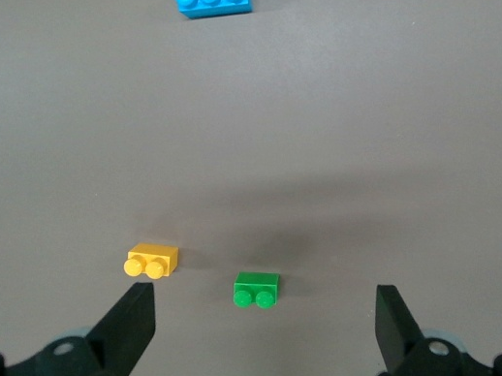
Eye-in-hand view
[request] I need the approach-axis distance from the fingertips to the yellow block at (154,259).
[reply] 36.6 cm
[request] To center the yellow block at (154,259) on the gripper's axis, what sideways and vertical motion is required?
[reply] left: 18.7 cm and down: 12.7 cm
